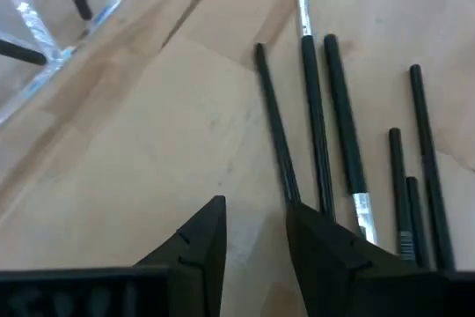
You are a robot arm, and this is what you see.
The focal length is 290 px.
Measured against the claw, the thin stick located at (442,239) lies right.
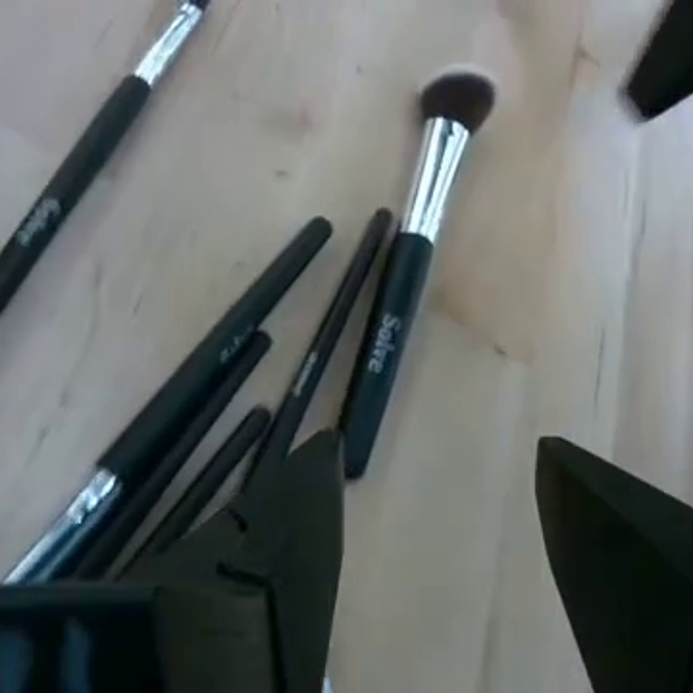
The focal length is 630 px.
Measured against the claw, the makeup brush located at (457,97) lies right.
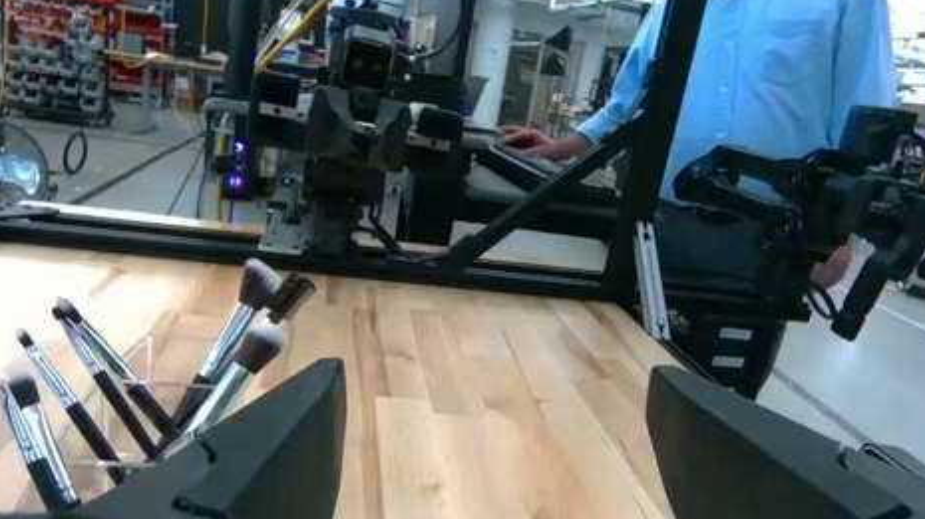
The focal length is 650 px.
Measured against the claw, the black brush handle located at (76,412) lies left.
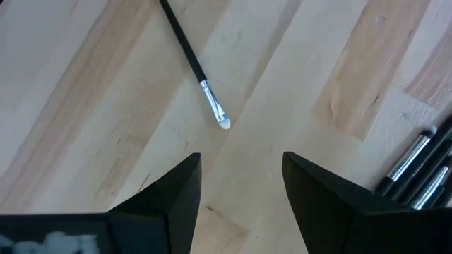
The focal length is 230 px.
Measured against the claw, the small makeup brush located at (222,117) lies left.
